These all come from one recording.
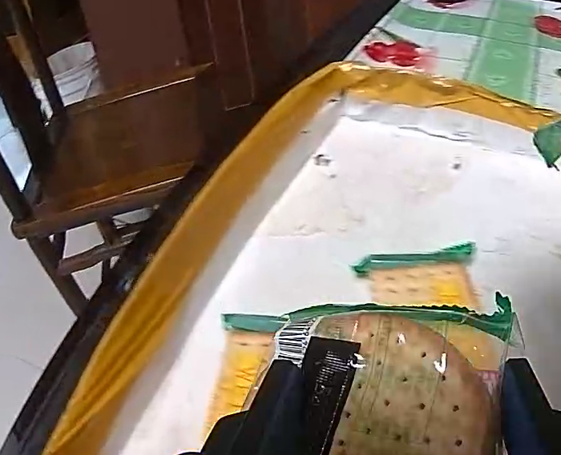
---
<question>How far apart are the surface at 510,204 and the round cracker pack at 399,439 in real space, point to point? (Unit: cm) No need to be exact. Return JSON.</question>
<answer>{"estimate_cm": 20}</answer>
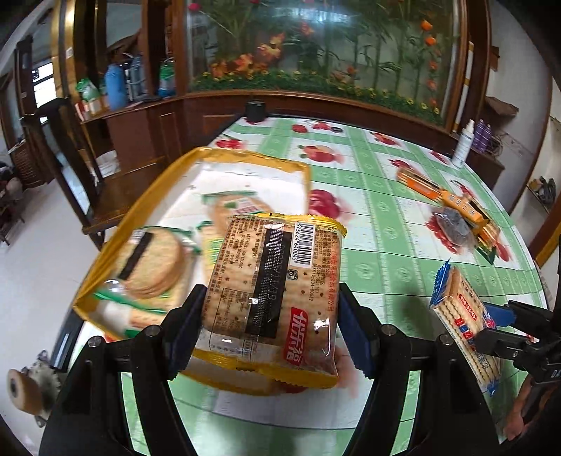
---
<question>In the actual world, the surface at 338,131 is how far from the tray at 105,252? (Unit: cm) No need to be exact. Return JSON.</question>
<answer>{"estimate_cm": 58}</answer>
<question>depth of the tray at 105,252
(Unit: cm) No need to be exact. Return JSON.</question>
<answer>{"estimate_cm": 17}</answer>
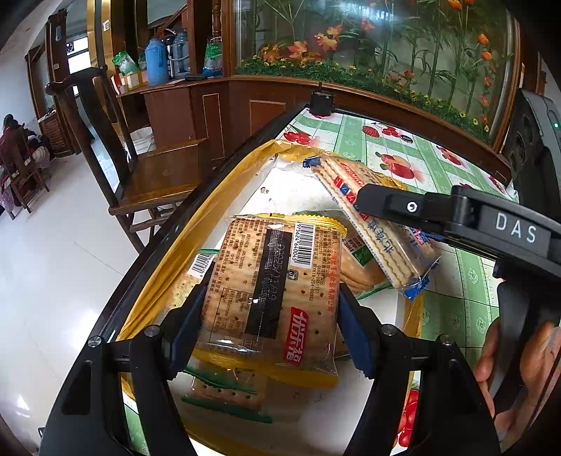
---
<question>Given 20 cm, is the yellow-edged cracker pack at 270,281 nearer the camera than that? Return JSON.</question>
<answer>{"estimate": true}</answer>
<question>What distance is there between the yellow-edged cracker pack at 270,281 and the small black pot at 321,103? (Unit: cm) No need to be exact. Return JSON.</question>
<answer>{"estimate_cm": 51}</answer>
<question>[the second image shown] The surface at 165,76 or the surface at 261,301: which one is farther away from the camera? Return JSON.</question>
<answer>{"estimate": "surface at 165,76"}</answer>
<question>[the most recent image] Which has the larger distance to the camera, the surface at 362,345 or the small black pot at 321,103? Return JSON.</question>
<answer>{"estimate": "small black pot at 321,103"}</answer>
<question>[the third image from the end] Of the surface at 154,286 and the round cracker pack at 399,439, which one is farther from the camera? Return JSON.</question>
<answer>{"estimate": "surface at 154,286"}</answer>
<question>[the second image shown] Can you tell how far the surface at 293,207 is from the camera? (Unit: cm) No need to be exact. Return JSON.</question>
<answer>{"estimate_cm": 28}</answer>
